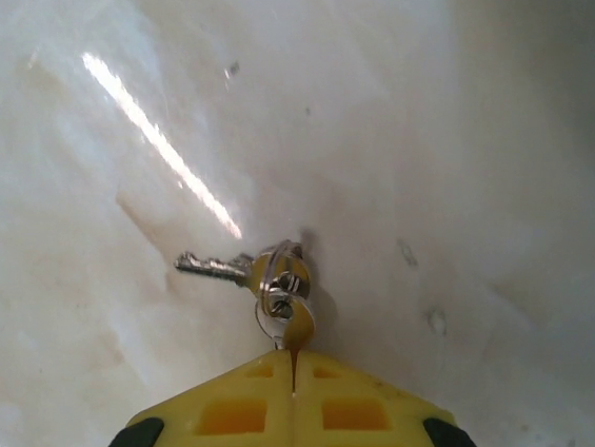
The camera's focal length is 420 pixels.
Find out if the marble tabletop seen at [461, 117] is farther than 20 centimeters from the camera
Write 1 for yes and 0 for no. 0
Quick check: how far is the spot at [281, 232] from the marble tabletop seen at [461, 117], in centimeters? ~4.2 centimeters
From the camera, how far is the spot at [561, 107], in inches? ~2.9 inches
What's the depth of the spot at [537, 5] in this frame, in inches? ~2.7 inches
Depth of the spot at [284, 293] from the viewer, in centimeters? ~8.8 centimeters
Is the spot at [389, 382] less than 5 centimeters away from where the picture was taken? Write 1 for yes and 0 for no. 0
